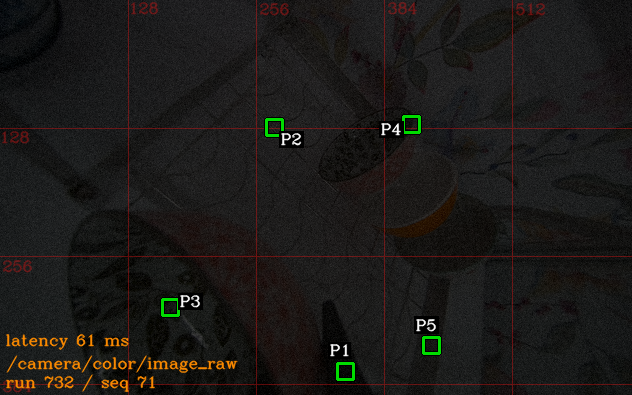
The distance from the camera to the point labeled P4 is 0.219 m.
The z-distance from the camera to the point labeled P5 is 0.266 m.
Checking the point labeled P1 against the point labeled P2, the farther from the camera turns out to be the point labeled P2.
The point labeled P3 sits 0.108 m from the camera.
